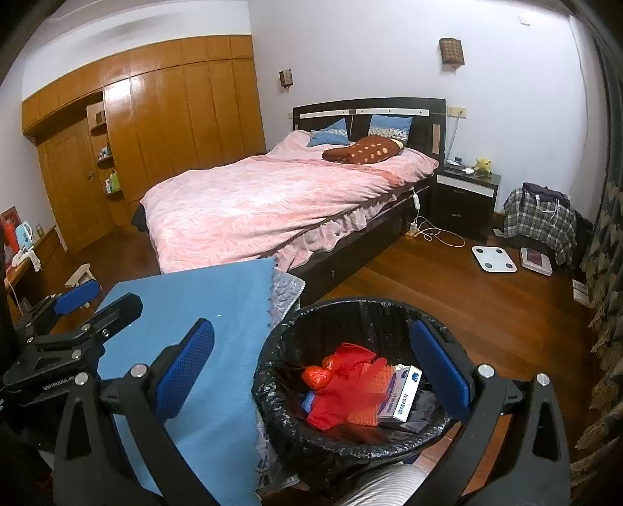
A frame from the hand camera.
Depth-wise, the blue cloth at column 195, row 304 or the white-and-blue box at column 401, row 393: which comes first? Should be the white-and-blue box.
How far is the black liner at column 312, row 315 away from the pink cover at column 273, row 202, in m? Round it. Looks like 0.65 m.
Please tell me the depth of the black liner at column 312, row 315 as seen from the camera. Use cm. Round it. About 46 cm from the camera.
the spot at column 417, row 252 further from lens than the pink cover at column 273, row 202 Yes.
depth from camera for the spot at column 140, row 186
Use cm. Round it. That's 243 cm.
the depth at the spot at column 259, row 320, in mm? 474 mm, roughly.
